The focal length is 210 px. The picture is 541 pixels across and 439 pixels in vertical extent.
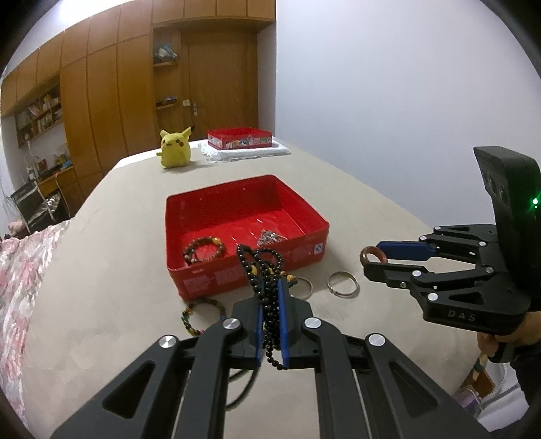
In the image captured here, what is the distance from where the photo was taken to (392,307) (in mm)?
259

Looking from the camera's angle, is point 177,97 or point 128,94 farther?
point 177,97

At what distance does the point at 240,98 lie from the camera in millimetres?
2393

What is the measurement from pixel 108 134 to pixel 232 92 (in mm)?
1656

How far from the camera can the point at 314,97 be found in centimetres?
143.7

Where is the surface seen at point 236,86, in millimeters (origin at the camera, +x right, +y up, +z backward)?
(-460, 1914, -2262)

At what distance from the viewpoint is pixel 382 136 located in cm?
100.9

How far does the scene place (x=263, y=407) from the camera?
162mm

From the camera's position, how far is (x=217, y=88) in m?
2.190

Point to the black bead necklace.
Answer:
(261, 270)

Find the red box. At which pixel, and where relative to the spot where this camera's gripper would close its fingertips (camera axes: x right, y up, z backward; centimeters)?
(209, 280), offset (-8.3, -3.4, -13.6)

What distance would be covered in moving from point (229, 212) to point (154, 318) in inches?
11.22

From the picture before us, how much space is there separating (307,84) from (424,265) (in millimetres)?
1746

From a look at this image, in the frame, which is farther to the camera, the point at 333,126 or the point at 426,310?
the point at 333,126

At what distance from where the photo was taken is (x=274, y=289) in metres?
0.107

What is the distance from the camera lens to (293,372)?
0.196 meters

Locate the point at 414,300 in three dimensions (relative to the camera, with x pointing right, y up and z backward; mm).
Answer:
(232, -114, -263)

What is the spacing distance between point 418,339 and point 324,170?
630 millimetres

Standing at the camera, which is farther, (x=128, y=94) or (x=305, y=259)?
(x=128, y=94)
